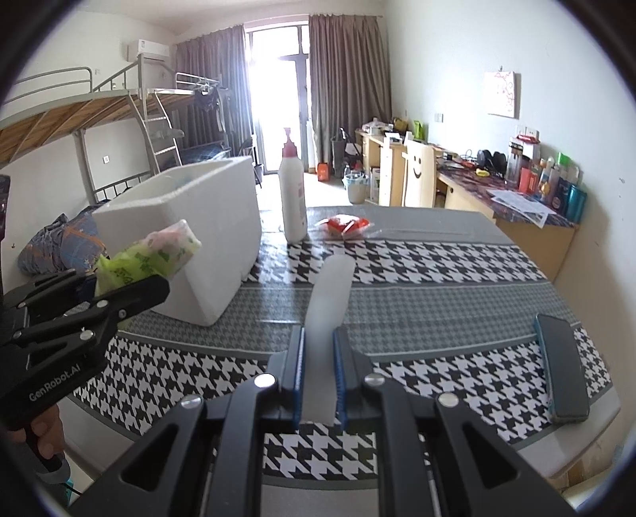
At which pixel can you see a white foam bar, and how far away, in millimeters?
(328,314), 130 millimeters

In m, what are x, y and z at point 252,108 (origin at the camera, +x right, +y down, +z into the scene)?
(-1.005, -2.451, 2.997)

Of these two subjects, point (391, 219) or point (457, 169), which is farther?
point (457, 169)

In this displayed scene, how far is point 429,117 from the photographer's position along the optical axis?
1864 mm

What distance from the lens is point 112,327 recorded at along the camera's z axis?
3.53 inches

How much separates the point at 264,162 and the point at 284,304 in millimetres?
3850

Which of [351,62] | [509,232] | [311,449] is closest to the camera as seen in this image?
[311,449]

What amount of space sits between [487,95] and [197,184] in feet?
5.669

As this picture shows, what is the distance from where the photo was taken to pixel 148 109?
69.59 inches

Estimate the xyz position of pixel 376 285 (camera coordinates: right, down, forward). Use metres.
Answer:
(0.077, 0.019, 0.320)

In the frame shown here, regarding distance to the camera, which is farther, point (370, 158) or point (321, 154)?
point (321, 154)

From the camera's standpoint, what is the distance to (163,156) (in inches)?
107.72

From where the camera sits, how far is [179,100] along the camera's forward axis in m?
2.027

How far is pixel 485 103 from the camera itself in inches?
39.45

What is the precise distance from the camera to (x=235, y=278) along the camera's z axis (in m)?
0.311

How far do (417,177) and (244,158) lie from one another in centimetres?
103.6

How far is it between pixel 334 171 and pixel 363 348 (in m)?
3.349

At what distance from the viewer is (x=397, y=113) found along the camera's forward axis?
2.745m
